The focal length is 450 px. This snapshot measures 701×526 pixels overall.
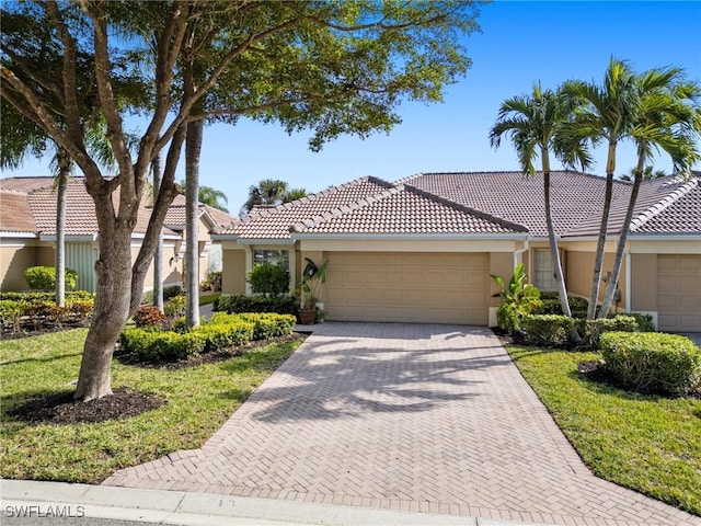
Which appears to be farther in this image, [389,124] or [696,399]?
[389,124]

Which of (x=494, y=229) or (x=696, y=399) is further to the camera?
(x=494, y=229)

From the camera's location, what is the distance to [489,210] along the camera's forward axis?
21281 mm

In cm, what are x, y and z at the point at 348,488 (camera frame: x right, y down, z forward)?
(-2, 258, 511)

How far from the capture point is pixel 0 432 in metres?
6.37

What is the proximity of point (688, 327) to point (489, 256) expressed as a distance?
21.2 feet

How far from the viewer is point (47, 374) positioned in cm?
941

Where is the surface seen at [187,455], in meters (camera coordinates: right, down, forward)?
(-2.13, 2.52, 5.84)

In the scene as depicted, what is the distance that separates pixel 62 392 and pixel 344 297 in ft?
32.1

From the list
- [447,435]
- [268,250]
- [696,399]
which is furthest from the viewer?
[268,250]

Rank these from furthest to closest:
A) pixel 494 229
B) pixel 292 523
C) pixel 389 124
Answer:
1. pixel 494 229
2. pixel 389 124
3. pixel 292 523

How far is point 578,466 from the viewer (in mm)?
5609

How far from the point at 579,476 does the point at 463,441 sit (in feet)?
5.00

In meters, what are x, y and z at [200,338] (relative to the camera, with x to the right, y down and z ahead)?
(-3.63, 1.82, 10.84)

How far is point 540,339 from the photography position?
12523 millimetres

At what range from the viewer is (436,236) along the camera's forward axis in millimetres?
15125

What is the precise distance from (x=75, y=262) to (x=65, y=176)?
22.4 feet

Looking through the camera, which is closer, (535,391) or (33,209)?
(535,391)

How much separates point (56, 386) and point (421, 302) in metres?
11.0

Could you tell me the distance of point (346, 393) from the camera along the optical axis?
843cm

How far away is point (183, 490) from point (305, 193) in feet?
116

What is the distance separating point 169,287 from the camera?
2353 cm

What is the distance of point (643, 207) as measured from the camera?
51.2ft
